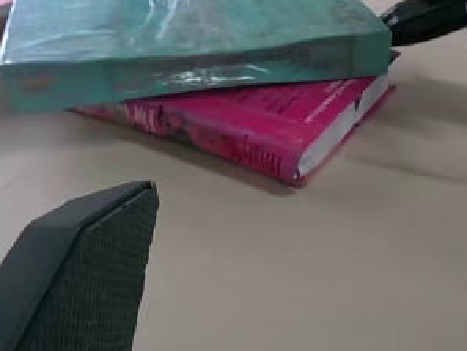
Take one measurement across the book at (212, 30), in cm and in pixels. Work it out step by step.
Real size ≈ 23.2 cm
Opposite edges: (0, 47), (378, 18)
Apparent size = √((378 − 0)² + (47 − 18)²) = 379 px
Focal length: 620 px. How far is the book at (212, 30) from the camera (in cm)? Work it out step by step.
Distance from the camera = focal length × real size / apparent size = 620 × 23.2 / 379 = 38.0 cm
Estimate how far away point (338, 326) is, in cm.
25.7
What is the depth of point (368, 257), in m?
0.29
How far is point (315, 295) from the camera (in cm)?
27.2
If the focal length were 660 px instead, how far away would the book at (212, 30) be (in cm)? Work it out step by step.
Distance from the camera = focal length × real size / apparent size = 660 × 23.2 / 379 = 40.4 cm
